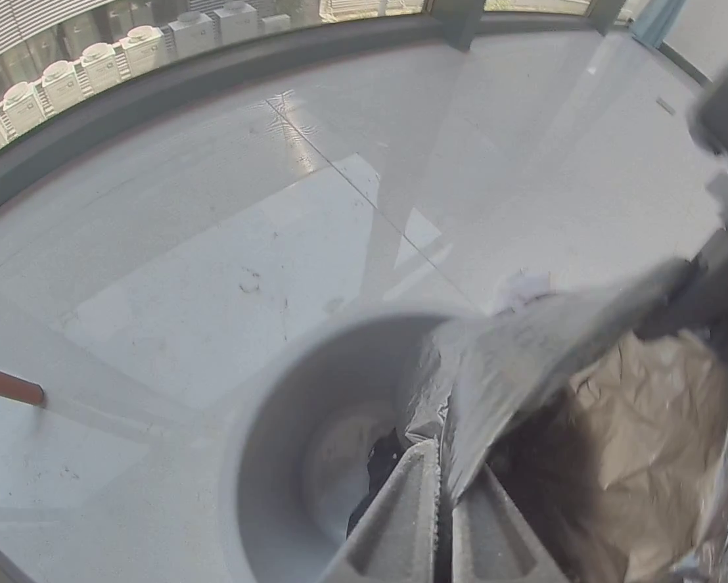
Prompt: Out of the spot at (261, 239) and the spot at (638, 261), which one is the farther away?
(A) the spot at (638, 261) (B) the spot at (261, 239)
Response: A

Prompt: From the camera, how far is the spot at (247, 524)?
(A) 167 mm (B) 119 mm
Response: A

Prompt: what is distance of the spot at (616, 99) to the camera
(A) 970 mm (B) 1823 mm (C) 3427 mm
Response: A

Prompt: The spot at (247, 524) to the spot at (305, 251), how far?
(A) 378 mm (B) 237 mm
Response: A

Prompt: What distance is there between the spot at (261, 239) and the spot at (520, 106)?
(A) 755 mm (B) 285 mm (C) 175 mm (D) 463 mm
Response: A

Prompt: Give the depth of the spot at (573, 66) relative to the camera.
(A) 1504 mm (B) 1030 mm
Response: B

